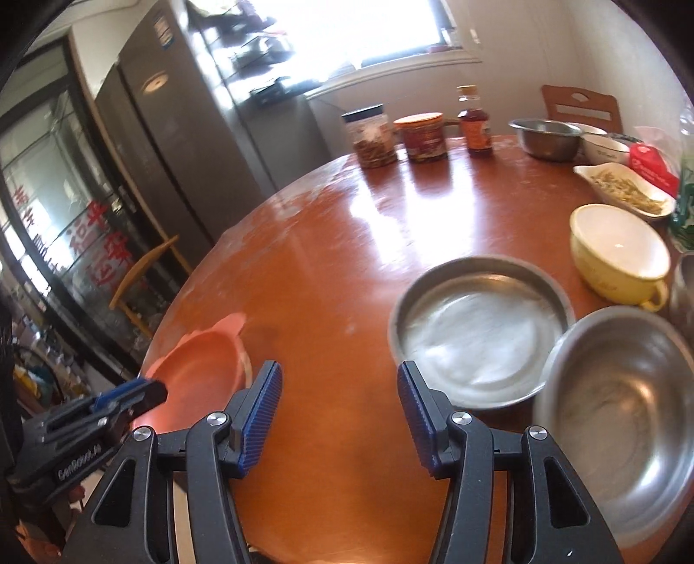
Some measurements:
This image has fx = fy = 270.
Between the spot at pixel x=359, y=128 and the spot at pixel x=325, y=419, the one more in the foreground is the spot at pixel x=325, y=419.
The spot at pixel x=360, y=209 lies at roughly 41 cm from the camera.
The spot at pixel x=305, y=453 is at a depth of 16 cm.
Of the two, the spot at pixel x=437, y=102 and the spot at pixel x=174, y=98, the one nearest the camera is the spot at pixel x=174, y=98.
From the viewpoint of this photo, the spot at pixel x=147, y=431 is 6 cm away.
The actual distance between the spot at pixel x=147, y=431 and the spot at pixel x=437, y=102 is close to 147 cm.
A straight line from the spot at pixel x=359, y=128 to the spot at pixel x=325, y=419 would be 55 cm long.
